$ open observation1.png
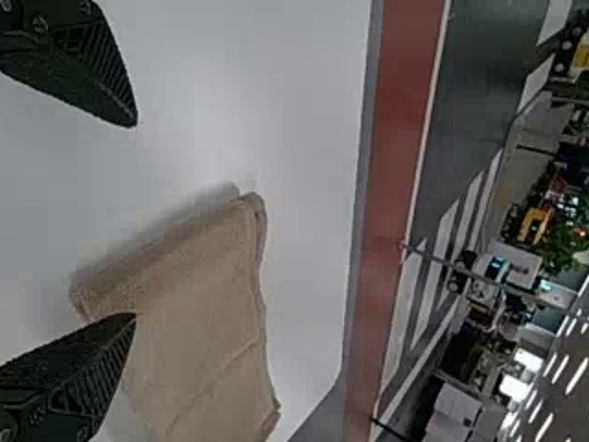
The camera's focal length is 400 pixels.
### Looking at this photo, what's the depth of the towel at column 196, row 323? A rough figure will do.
0.4 m.

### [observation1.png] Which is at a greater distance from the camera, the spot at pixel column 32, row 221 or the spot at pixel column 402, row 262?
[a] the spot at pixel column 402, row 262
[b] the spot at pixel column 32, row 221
a

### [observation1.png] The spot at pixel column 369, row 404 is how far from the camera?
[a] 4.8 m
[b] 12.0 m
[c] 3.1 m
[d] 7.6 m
a

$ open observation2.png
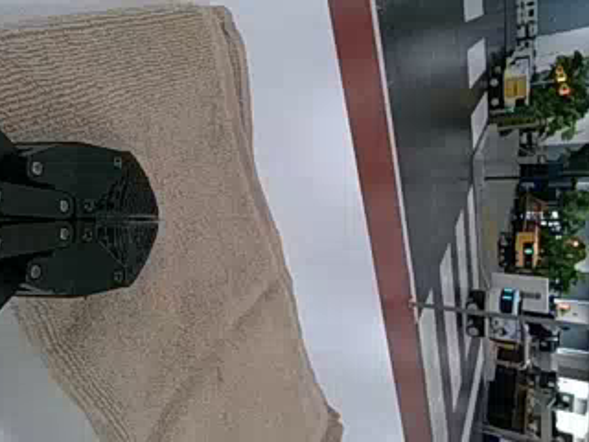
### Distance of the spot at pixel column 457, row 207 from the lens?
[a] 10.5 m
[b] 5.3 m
b

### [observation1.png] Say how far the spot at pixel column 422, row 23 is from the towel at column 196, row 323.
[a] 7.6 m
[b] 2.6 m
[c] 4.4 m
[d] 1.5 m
b

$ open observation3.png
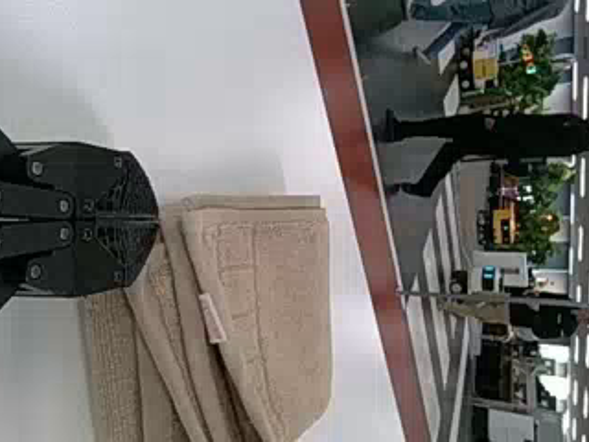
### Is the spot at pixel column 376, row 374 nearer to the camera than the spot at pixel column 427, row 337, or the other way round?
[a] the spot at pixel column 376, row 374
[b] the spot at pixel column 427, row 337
a

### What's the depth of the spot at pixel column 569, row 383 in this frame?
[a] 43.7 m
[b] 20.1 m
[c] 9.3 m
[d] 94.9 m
c

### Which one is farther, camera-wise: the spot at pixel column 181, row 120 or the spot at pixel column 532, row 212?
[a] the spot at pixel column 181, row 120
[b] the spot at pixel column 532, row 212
b

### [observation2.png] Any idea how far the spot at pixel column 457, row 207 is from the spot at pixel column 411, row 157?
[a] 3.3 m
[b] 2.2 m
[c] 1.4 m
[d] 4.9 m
b

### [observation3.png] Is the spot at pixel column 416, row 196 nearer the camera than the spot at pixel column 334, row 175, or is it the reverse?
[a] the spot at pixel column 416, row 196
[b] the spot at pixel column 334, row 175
b

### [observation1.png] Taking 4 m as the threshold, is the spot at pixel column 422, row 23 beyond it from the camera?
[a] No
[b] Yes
a

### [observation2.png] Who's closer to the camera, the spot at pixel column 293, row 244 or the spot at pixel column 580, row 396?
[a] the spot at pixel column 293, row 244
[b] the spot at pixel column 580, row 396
a

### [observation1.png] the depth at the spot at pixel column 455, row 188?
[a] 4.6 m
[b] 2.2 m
a

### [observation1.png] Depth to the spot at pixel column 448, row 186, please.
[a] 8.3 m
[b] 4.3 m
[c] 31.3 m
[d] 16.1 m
b

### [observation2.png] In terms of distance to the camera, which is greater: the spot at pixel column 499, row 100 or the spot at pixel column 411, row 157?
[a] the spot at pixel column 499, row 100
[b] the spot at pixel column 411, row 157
a

